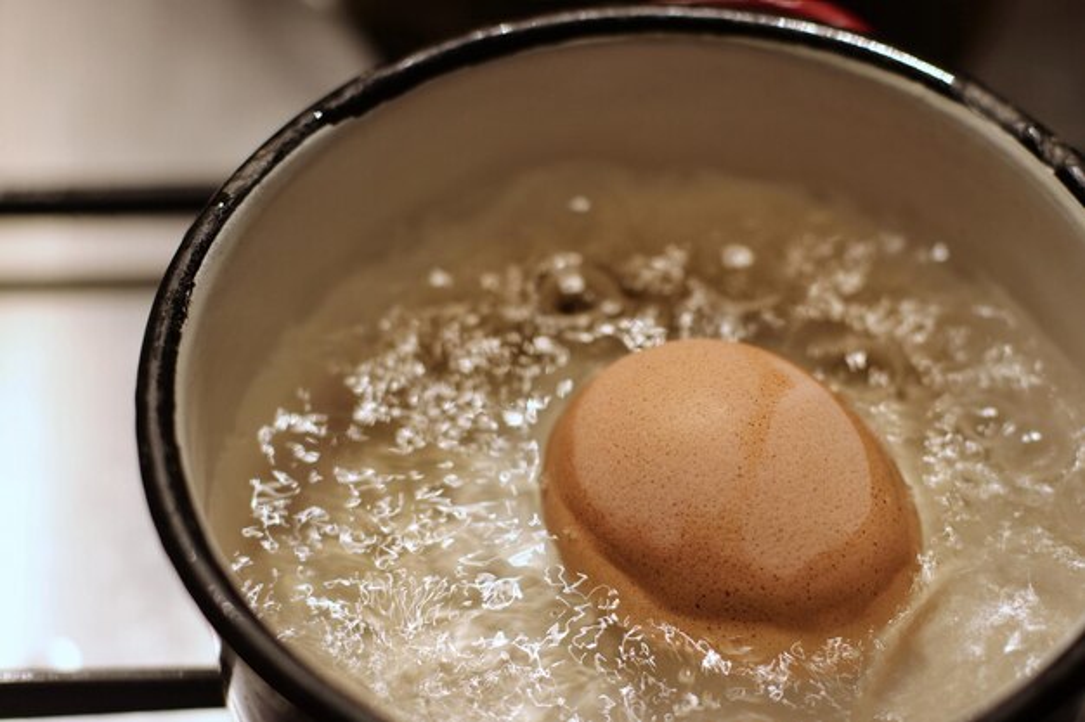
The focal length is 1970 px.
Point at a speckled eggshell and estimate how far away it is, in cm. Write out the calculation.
Position in the image: (728, 496)
Edges: (555, 426), (912, 565)
Span in the image = √((912 - 555)² + (565 - 426)²) = 383 px
True span ≈ 5.3 cm
Depth = focal length × true span / span in the image = 1970 × 5.3 / 383 = 27.3 cm
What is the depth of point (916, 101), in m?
0.31
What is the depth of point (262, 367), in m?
0.30
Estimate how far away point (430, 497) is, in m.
0.29
